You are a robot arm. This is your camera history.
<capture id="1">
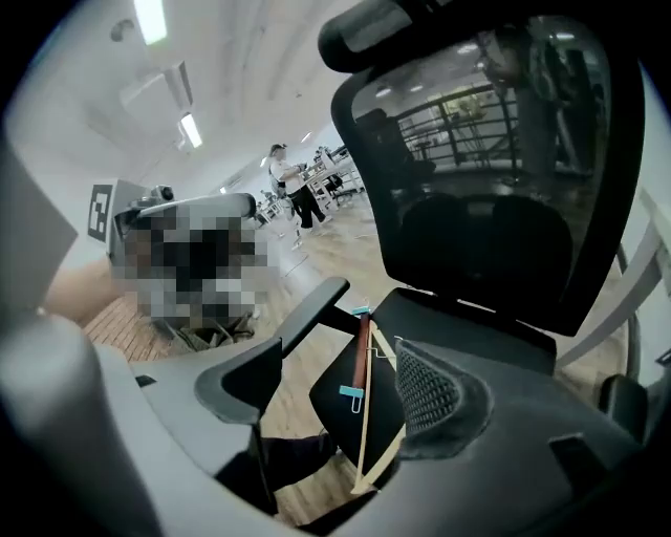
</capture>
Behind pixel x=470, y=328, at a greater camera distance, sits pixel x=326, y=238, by 216.5 cm.
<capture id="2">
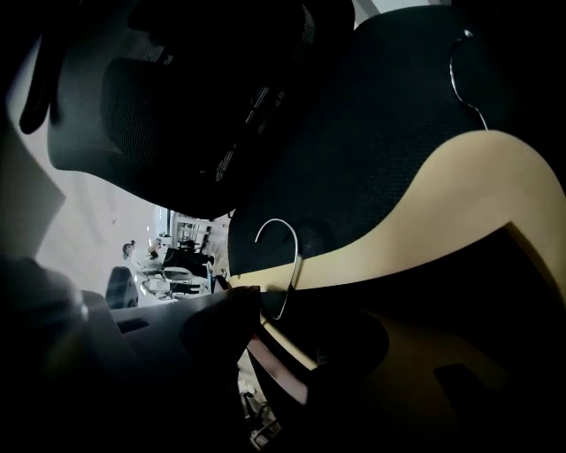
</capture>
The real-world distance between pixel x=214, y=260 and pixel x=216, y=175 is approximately 253.9 cm.
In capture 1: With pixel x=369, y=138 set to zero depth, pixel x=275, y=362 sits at -19.8 cm.
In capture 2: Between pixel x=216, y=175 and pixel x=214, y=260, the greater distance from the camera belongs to pixel x=214, y=260.
